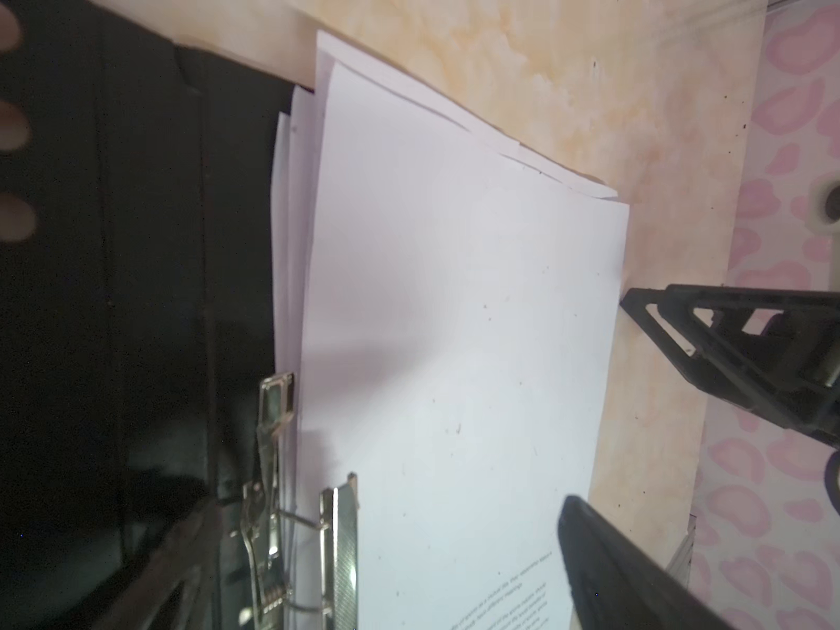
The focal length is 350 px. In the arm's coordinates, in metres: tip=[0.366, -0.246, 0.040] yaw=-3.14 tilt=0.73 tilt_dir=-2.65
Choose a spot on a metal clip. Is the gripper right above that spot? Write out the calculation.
Metal clip: at (338, 545)
Going straight down, the gripper lands at: (331, 470)
Gap right in the image ~ -0.001 m
Gap up in the image ~ -0.021 m
Image right, in the arm's axes = (cos(yaw), sin(yaw)) = (cos(-3.14), sin(-3.14)) = (-1.000, -0.002)
Image up, in the arm's axes = (-sin(yaw), cos(yaw)) = (0.002, -1.000)
Move = gap right * image right + gap up * image up = -0.001 * (-1.000, -0.002) + (-0.021) * (0.002, -1.000) = (0.001, 0.021) m
Goal = tip + move = (0.366, -0.246) + (0.001, 0.021) = (0.367, -0.225) m
Distance to move = sqrt(0.001**2 + 0.021**2) = 0.021 m
Lined up (within 0.02 m)? 0.021 >= 0.02, so no
